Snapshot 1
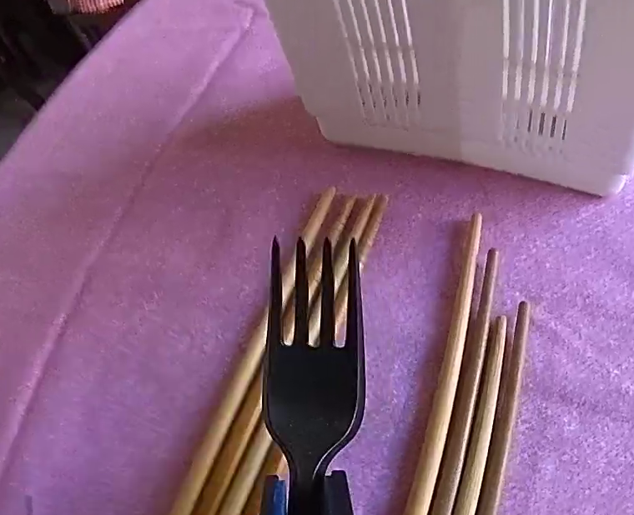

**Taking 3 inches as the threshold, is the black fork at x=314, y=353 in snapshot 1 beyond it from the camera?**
yep

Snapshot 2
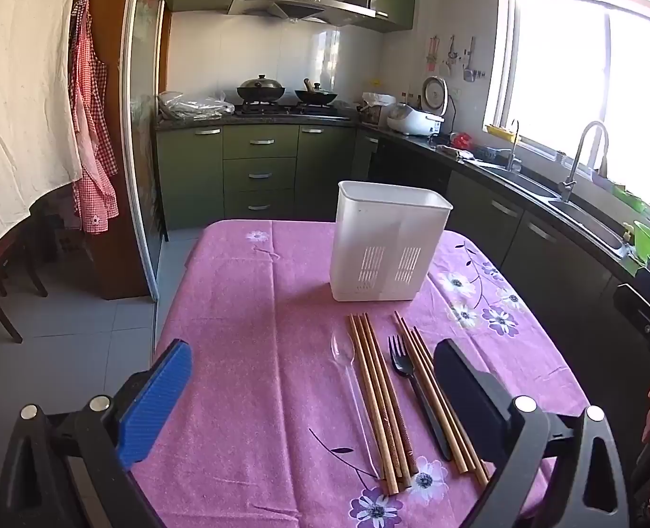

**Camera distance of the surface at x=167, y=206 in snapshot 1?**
9.1 inches

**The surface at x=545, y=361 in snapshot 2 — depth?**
13.4 inches

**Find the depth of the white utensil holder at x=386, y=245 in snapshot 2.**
14.3 inches

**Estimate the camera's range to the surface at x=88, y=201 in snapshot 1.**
9.9 inches

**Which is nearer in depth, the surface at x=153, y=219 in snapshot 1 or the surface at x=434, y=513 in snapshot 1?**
the surface at x=434, y=513 in snapshot 1

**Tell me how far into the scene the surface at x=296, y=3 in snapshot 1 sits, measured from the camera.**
6.4 inches

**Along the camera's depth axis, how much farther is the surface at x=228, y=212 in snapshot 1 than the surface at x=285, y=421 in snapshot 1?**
3.6 inches

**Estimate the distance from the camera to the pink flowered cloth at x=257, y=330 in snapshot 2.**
13.8 inches

